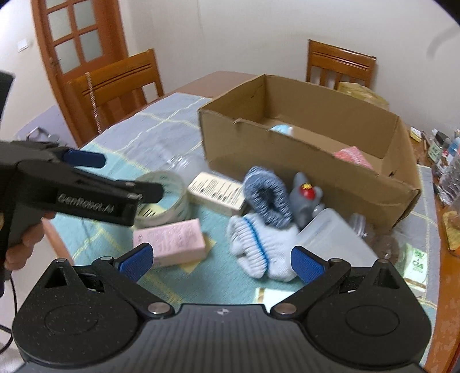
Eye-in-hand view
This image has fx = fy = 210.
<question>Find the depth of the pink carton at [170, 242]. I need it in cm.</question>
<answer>21.9</answer>
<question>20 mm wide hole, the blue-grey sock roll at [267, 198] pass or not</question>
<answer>nope</answer>
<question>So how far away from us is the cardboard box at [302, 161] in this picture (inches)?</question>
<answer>8.6</answer>
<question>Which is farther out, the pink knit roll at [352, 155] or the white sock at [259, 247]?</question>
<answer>pink knit roll</answer>
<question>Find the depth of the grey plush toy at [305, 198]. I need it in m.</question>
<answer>0.204</answer>
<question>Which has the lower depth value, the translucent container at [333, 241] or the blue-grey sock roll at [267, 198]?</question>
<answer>translucent container</answer>
